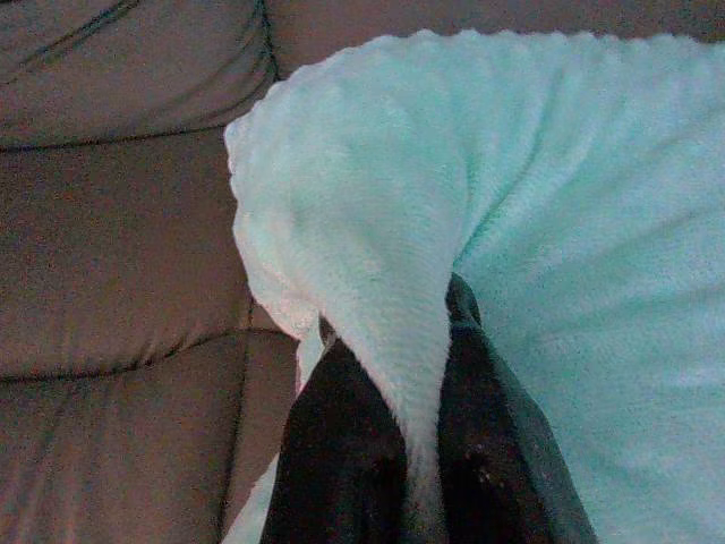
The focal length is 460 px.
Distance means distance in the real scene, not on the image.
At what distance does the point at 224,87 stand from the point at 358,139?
42.4cm

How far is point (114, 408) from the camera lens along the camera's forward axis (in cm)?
32.8

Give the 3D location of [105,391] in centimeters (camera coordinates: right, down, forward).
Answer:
(-19.1, 8.8, 33.8)

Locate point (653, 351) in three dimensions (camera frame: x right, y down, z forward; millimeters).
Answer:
(59, 17, 94)

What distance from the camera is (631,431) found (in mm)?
85

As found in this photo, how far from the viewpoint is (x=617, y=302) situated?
0.102m

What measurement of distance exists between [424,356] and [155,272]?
366mm

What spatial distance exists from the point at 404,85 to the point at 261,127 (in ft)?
0.135

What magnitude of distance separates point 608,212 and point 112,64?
1.544 ft

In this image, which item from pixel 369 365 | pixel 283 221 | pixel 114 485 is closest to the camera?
pixel 369 365

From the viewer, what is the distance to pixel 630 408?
8.7 centimetres

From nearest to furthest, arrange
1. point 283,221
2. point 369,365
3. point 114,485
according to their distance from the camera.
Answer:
point 369,365
point 283,221
point 114,485

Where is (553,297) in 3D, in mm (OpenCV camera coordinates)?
(43, 6, 105)

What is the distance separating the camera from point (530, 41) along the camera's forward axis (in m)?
0.134

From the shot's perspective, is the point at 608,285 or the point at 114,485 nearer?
the point at 608,285

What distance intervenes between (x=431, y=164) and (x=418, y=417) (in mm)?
55

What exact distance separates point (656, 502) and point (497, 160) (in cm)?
7.7

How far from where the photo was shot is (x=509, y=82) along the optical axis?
0.120 meters

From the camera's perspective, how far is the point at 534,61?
12.6cm

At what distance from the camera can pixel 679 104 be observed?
0.127 m

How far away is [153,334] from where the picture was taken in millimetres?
354

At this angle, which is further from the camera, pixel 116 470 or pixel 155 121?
pixel 155 121
